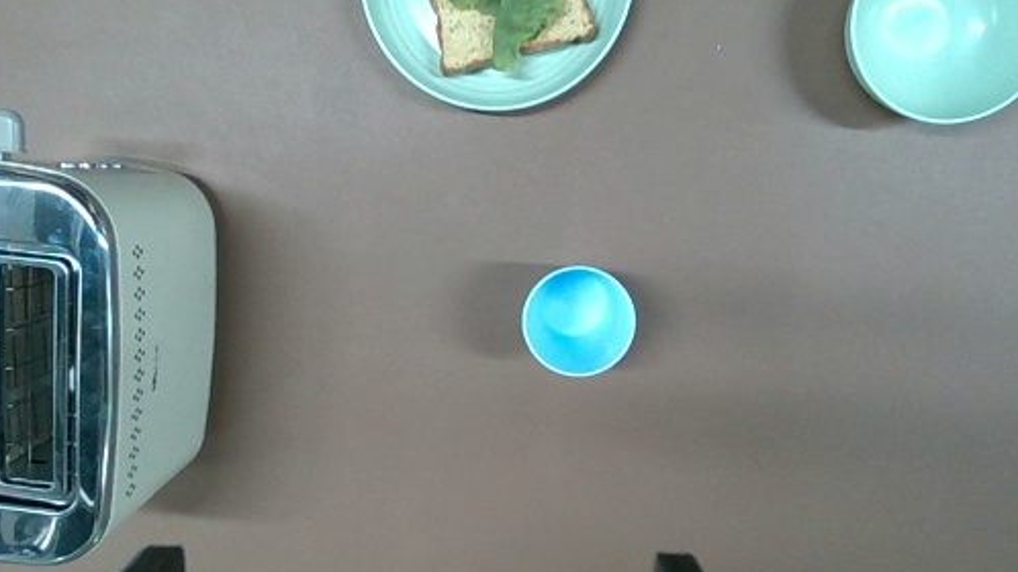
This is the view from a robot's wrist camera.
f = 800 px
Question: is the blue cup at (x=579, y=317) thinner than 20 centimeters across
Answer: yes

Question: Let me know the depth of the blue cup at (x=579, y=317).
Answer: 62.1 centimeters

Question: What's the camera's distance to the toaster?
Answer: 46.3 centimeters

